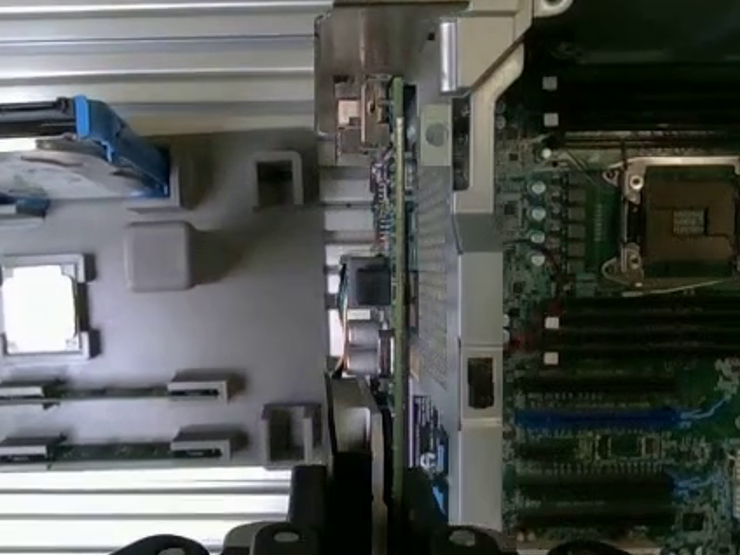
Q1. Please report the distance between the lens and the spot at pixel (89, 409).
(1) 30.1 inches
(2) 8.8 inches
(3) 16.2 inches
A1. (3) 16.2 inches

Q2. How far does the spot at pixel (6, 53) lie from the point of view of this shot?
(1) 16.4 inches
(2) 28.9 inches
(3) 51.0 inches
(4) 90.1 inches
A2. (1) 16.4 inches

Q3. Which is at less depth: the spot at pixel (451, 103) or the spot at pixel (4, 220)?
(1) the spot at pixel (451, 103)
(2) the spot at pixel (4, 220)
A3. (1) the spot at pixel (451, 103)

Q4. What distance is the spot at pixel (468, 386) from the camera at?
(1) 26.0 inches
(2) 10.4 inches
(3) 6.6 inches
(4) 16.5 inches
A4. (2) 10.4 inches

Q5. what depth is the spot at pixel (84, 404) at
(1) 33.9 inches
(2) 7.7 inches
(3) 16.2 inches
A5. (3) 16.2 inches

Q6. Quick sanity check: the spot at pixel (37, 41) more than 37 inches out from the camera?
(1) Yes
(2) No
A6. (2) No

